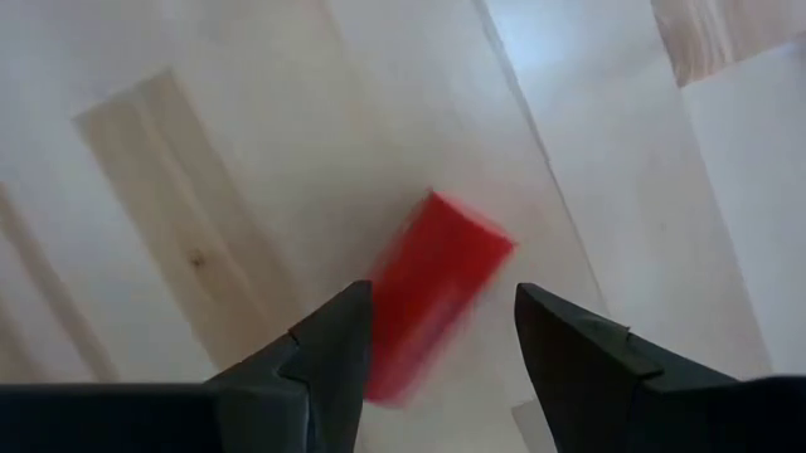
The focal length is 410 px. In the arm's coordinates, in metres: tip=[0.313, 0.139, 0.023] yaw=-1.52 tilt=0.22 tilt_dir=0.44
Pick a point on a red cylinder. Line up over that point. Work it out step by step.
Red cylinder: at (433, 308)
Where the gripper would land: (451, 294)
Offset right in the picture ≈ -0.004 m
Offset up in the picture ≈ -0.004 m
Picture right, in the arm's axes = (cos(yaw), sin(yaw)) = (cos(-1.52), sin(-1.52)) = (0.051, -0.999)
Picture up, in the arm's axes = (-sin(yaw), cos(yaw)) = (0.999, 0.051)
Move = offset right × picture right + offset up × picture up = -0.004 × (0.051, -0.999) + (-0.004) × (0.999, 0.051) = (-0.004, 0.004) m
Target = tip + move = (0.313, 0.139) + (-0.004, 0.004) = (0.309, 0.143) m
Distance to move = √((-0.004)² + 0.004²) = 0.006 m
Lined up already (within 0.02 m)? 0.006 < 0.02, so yes
